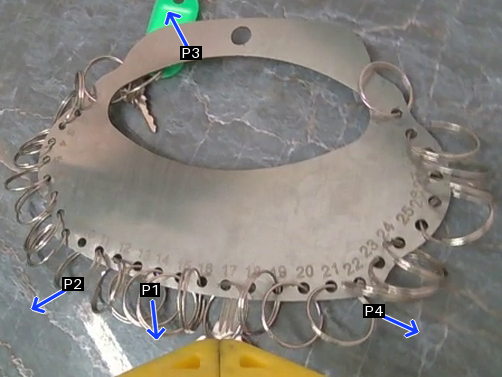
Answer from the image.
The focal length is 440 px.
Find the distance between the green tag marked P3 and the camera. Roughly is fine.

212 mm

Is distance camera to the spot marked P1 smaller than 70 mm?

Nope

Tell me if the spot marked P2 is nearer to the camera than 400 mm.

Yep

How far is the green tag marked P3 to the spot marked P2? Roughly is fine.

151 mm

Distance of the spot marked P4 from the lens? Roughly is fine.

146 mm

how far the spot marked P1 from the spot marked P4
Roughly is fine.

94 mm

